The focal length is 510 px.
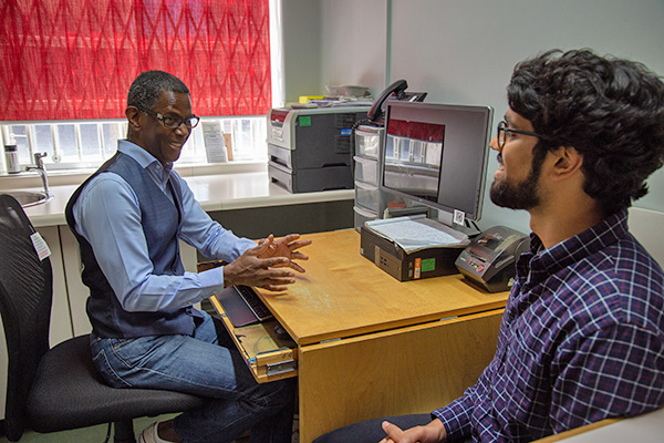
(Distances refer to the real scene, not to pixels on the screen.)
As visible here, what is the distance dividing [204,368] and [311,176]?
1.29 metres

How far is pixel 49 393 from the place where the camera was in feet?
4.54

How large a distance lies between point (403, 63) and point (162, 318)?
1653 mm

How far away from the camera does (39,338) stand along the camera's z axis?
147cm

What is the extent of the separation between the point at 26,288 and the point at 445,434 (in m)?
1.19

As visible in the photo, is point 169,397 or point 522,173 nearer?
point 522,173

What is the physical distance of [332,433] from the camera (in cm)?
134

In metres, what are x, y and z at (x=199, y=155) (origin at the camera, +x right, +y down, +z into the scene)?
(-0.87, -0.43, 3.38)

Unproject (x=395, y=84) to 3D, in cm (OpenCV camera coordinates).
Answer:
(27, -58, 218)

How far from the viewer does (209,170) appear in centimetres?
326

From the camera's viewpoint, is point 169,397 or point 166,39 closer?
point 169,397

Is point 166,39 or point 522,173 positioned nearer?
point 522,173

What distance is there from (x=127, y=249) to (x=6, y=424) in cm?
54

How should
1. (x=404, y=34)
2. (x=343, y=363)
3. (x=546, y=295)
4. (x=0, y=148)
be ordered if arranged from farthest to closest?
(x=0, y=148) → (x=404, y=34) → (x=343, y=363) → (x=546, y=295)

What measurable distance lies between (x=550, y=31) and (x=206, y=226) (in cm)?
134

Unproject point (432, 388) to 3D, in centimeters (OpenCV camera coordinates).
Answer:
(29, 48, 148)

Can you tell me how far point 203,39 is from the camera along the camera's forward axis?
314 cm

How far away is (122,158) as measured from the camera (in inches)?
59.2

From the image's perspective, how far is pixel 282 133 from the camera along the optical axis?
8.46ft

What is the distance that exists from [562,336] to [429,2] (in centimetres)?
176

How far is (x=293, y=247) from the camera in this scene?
178 centimetres

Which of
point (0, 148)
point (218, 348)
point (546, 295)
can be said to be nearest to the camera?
point (546, 295)

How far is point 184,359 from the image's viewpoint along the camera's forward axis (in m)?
1.48
